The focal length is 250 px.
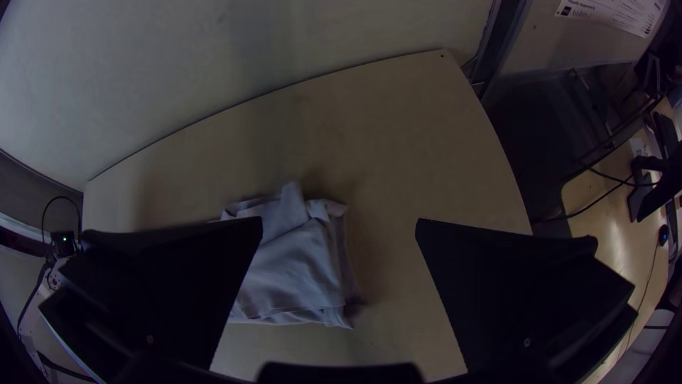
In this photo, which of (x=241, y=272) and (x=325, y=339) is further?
(x=325, y=339)

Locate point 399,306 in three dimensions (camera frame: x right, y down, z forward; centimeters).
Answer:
(8.4, 20.3, 29.3)

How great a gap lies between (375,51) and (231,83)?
0.941ft

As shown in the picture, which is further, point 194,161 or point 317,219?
point 194,161

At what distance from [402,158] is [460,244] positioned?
0.997 ft

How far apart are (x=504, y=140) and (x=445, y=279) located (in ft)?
2.095

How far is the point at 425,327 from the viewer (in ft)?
0.901

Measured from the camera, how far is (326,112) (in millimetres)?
418

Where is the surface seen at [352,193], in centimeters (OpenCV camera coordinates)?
(1.8, 4.6, 36.2)

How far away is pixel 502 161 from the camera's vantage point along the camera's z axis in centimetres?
33.5

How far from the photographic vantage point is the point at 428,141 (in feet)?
1.213

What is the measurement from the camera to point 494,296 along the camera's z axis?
0.171 ft

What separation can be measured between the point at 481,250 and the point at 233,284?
8.5cm

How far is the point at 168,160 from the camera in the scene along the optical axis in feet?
1.479

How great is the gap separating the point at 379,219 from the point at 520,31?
529 mm

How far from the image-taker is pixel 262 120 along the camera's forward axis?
1.430ft

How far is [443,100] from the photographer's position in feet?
1.275

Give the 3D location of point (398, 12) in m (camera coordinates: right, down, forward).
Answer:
(0.101, -0.258, 0.354)

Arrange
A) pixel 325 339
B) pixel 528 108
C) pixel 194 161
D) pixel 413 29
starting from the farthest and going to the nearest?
1. pixel 528 108
2. pixel 194 161
3. pixel 413 29
4. pixel 325 339

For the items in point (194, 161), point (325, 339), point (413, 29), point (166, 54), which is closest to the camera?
point (325, 339)

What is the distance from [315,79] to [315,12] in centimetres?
14.0

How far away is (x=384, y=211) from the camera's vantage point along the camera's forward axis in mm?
345

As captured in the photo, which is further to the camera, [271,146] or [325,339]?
[271,146]
